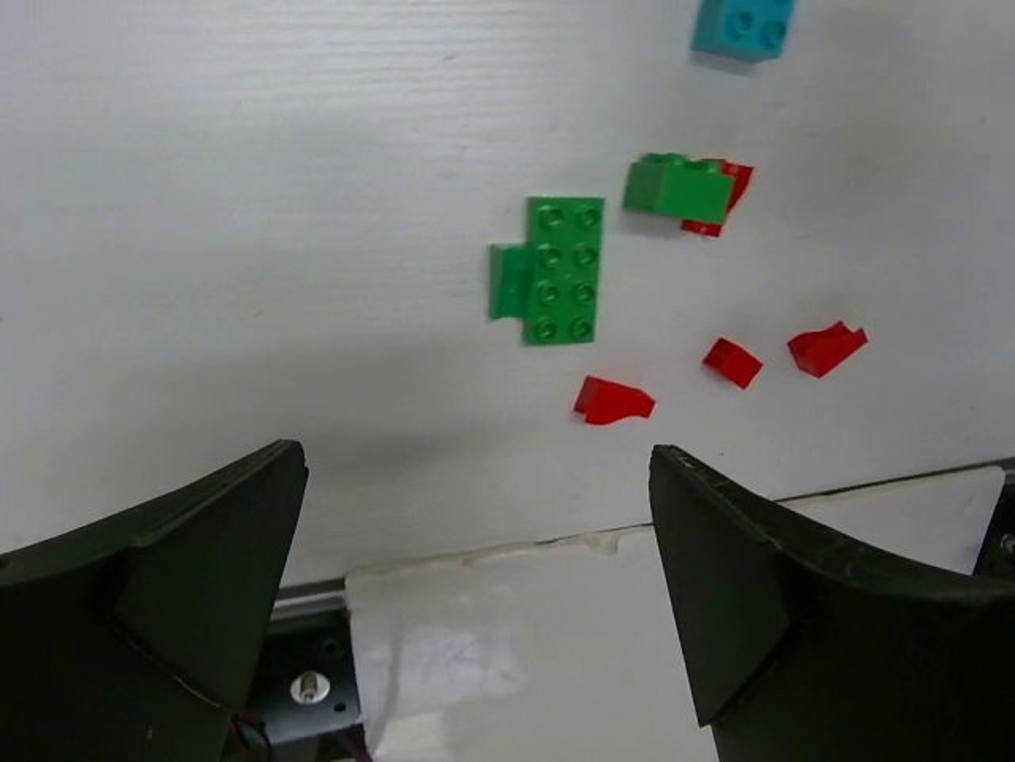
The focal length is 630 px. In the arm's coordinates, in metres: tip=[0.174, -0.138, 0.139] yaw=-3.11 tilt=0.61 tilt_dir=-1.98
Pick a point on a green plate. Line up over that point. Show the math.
Green plate: pixel (546, 270)
Going straight down, the gripper lands at: (399, 327)
Error right in the picture ~ 0.062 m
Error up in the picture ~ 0.023 m
Picture right, in the arm's axes = (cos(yaw), sin(yaw)) = (cos(-3.11), sin(-3.11)) = (-1.000, -0.032)
Picture up, in the arm's axes = (-sin(yaw), cos(yaw)) = (0.032, -1.000)
Move = error right * picture right + error up * picture up = 0.062 * (-1.000, -0.032) + 0.023 * (0.032, -1.000) = (-0.061, -0.025) m
Goal = tip + move = (0.174, -0.138) + (-0.061, -0.025) = (0.113, -0.163) m
Length of the move = sqrt((-0.061)**2 + (-0.025)**2) = 0.066 m
Lined up already (within 0.02 m)? 0.066 >= 0.02, so no
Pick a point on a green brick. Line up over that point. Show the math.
Green brick: pixel (677, 186)
Going straight down, the gripper lands at: (399, 327)
Error right in the picture ~ 0.108 m
Error up in the picture ~ 0.058 m
Picture right, in the arm's axes = (cos(yaw), sin(yaw)) = (cos(-3.11), sin(-3.11)) = (-1.000, -0.032)
Picture up, in the arm's axes = (-sin(yaw), cos(yaw)) = (0.032, -1.000)
Move = error right * picture right + error up * picture up = 0.108 * (-1.000, -0.032) + 0.058 * (0.032, -1.000) = (-0.106, -0.061) m
Goal = tip + move = (0.174, -0.138) + (-0.106, -0.061) = (0.068, -0.199) m
Length of the move = sqrt((-0.106)**2 + (-0.061)**2) = 0.122 m
Lined up already (within 0.02 m)? 0.122 >= 0.02, so no
